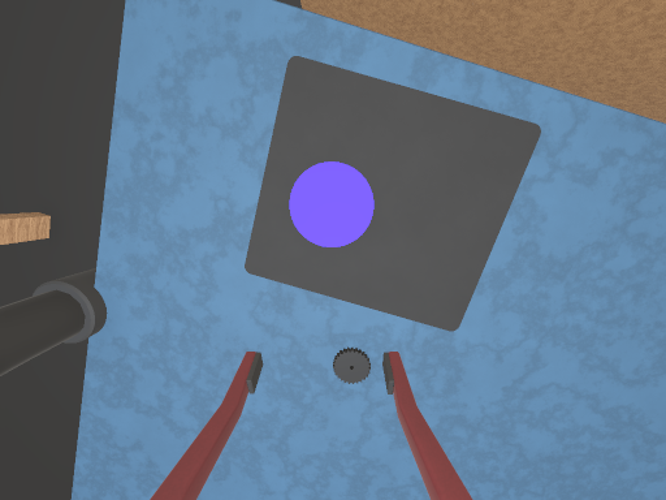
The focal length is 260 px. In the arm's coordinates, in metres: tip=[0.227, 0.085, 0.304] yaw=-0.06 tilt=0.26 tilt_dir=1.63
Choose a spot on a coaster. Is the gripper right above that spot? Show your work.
Coaster: pixel (331, 205)
Spot straight below the gripper: (338, 260)
Error right in the image ≈ -0.008 m
Error up in the image ≈ 0.070 m
Image right, in the arm's axes = (cos(yaw), sin(yaw)) = (cos(-0.06), sin(-0.06)) = (0.998, -0.060)
Image up, in the arm's axes = (-sin(yaw), cos(yaw)) = (0.060, 0.998)
Move = error right * image right + error up * image up = -0.008 * (0.998, -0.060) + 0.070 * (0.060, 0.998) = (-0.004, 0.070) m
Goal = tip + move = (0.227, 0.085) + (-0.004, 0.070) = (0.223, 0.155) m
Distance to move = sqrt((-0.004)^2 + 0.070^2) = 0.070 m
Lined up (within 0.02 m)? 0.070 >= 0.02, so no
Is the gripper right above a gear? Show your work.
Gear: pixel (351, 365)
Spot straight below the gripper: (338, 260)
Error right in the image ≈ 0.016 m
Error up in the image ≈ -0.143 m
Image right, in the arm's axes = (cos(yaw), sin(yaw)) = (cos(-0.06), sin(-0.06)) = (0.998, -0.060)
Image up, in the arm's axes = (-sin(yaw), cos(yaw)) = (0.060, 0.998)
Move = error right * image right + error up * image up = 0.016 * (0.998, -0.060) + (-0.143) * (0.060, 0.998) = (0.007, -0.144) m
Goal = tip + move = (0.227, 0.085) + (0.007, -0.144) = (0.234, -0.059) m
Distance to move = sqrt(0.007^2 + (-0.144)^2) = 0.144 m
Lined up (within 0.02 m)? 0.144 >= 0.02, so no
